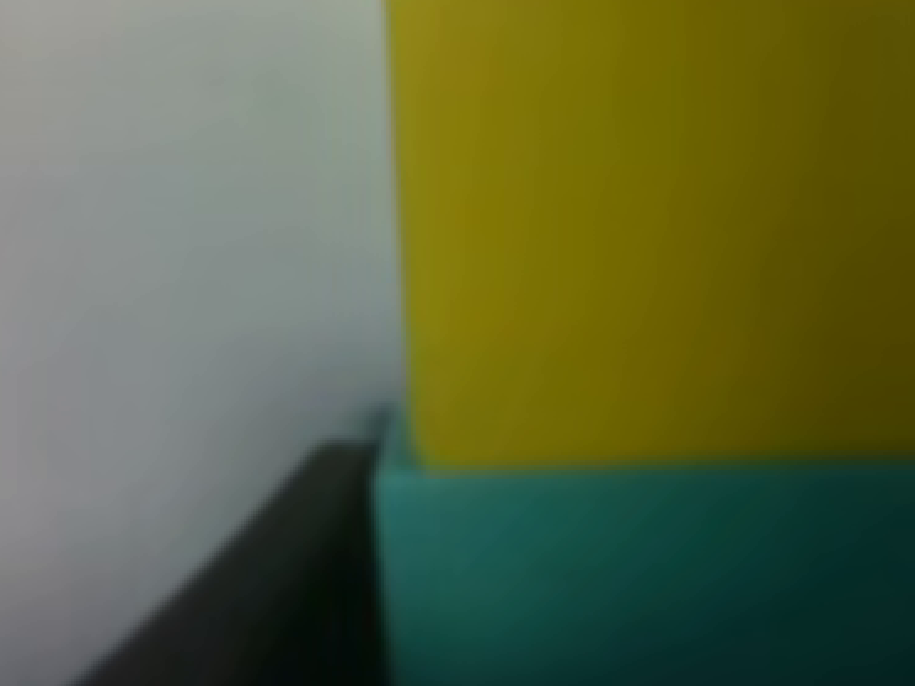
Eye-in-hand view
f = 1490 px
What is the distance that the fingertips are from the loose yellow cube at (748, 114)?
The gap is 43 millimeters.
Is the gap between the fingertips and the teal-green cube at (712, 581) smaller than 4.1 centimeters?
yes
